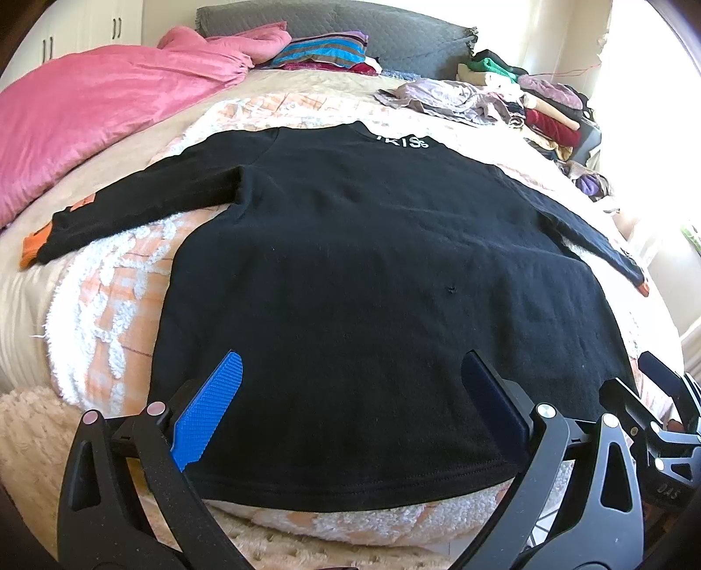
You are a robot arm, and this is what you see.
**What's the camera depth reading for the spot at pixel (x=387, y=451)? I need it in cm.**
12

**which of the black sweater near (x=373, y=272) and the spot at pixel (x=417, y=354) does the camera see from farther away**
black sweater near (x=373, y=272)

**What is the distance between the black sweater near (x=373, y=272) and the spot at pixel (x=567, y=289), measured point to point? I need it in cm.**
21

